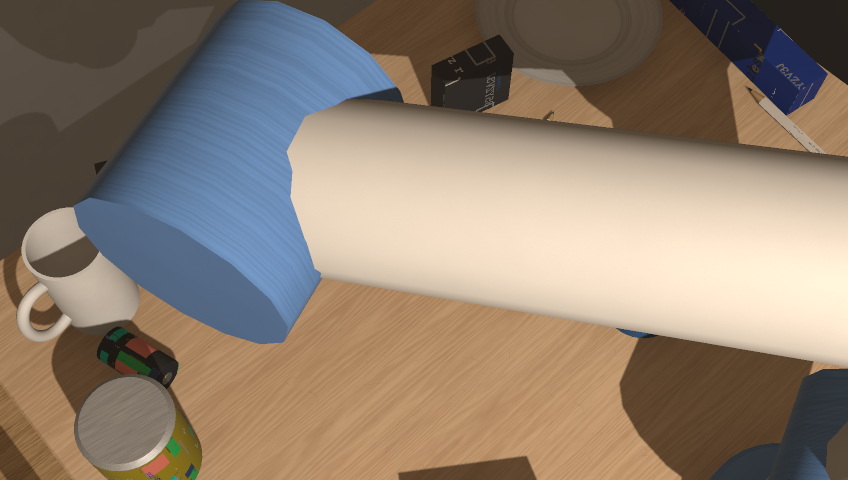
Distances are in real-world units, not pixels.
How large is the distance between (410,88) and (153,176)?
2.053 ft

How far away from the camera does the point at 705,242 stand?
1.269ft

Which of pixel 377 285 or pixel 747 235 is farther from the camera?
pixel 377 285

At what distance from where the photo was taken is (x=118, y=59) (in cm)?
124.5

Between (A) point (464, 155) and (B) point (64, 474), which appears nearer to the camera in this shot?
(A) point (464, 155)

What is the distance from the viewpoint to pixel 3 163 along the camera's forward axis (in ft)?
4.028

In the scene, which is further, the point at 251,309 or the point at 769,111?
the point at 769,111

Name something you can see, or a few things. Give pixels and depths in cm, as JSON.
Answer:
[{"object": "mug", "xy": [79, 294], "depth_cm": 82.3}, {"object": "battery", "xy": [136, 357], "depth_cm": 85.1}]

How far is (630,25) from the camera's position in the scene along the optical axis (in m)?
1.047

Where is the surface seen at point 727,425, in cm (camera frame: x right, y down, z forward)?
(25.5, 15.6, 85.7)

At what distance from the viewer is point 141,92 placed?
1.317m

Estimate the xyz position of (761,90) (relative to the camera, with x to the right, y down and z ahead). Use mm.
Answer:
(336, -149, 1016)

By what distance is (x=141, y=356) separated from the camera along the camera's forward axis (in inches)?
33.51

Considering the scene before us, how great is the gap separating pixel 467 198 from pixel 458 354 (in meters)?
0.491

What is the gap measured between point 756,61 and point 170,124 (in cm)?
72.5

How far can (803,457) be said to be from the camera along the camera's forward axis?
646mm

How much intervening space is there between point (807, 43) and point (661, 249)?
0.919 metres

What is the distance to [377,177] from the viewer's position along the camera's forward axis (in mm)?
420
